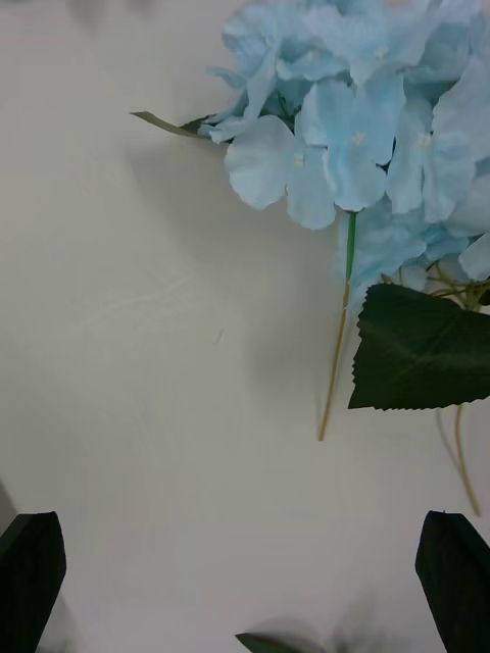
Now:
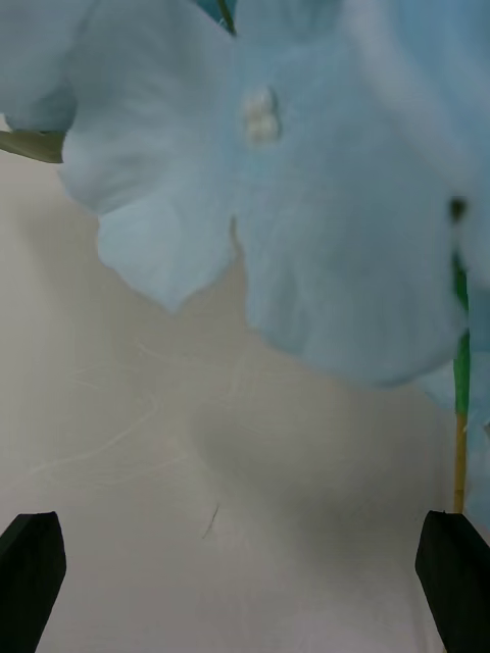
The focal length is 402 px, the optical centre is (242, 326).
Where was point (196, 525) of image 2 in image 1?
[209, 340]
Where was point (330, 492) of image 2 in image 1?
[282, 324]
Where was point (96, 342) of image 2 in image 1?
[164, 232]
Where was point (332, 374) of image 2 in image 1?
[291, 262]
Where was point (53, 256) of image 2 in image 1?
[144, 179]
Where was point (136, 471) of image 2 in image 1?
[178, 308]
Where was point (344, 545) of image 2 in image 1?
[286, 352]
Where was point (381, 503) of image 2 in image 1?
[307, 331]
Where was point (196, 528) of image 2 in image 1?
[208, 341]
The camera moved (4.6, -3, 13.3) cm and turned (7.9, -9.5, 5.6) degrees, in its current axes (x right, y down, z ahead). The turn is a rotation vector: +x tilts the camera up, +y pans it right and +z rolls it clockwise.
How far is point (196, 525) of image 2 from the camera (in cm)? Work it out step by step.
Same point in image 1: (209, 340)
Lens distortion: small
Corrected for the turn = (209, 340) rotated by (-7.9, 9.5, -5.6) degrees = (280, 396)
Parallax in y = 396 - 525 = -129 px
Pixels from centre = 396 - 326 = 70 px
Depth = (focal length * move down - pixels from centre * move ahead) / parallax = (402 * (-3) - 70 * 13.3) / (-129) = (-1206 - 931) / (-129) = -2137 / (-129) = 16.6 cm
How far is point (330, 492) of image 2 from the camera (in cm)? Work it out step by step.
Same point in image 1: (282, 324)
Lens distortion: small
Corrected for the turn = (282, 324) rotated by (-7.9, 9.5, -5.6) degrees = (354, 373)
Parallax in y = 373 - 492 = -119 px
Pixels from centre = 373 - 326 = 47 px
Depth = (focal length * move down - pixels from centre * move ahead) / parallax = (402 * (-3) - 47 * 13.3) / (-119) = (-1206 - 625.1) / (-119) = -1831.1 / (-119) = 15.4 cm
